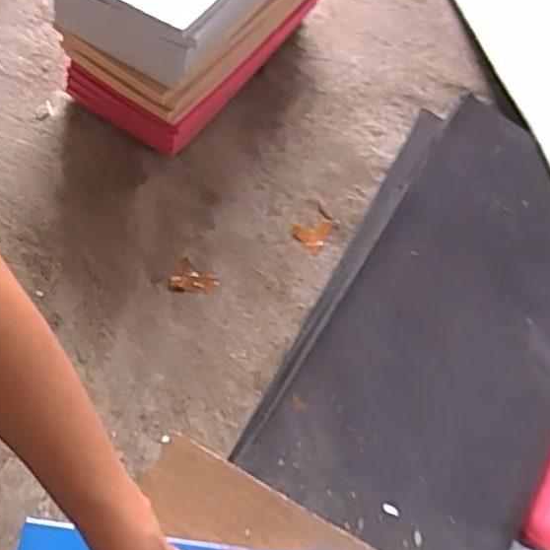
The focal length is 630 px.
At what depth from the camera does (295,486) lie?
50.7 centimetres

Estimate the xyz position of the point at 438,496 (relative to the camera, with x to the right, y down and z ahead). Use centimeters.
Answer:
(12.3, 16.8, 52.2)

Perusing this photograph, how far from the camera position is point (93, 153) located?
2.189ft

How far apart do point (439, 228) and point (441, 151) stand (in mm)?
94

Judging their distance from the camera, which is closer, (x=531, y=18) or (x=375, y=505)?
(x=375, y=505)

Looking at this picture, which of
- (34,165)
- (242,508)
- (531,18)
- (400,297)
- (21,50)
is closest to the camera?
(242,508)

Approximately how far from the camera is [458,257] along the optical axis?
1.998ft

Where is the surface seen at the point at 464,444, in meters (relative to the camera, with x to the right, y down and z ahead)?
(0.150, 0.134, 0.546)

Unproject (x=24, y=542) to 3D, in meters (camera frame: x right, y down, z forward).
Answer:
(-0.169, 0.179, 0.422)

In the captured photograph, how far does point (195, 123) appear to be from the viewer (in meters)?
0.674

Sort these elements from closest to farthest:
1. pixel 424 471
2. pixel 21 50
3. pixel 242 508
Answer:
1. pixel 242 508
2. pixel 424 471
3. pixel 21 50

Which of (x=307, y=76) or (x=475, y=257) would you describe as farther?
(x=307, y=76)

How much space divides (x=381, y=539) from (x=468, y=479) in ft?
0.282

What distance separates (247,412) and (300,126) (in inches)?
13.32

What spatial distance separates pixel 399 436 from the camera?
541mm

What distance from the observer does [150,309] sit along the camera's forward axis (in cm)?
60.2

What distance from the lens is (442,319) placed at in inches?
23.02

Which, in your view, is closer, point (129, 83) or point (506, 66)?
point (129, 83)

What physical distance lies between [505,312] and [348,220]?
0.180m

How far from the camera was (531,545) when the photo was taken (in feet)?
1.753

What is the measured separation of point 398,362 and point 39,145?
1.419ft

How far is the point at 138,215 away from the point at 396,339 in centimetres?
28.1

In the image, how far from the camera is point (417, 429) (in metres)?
0.547
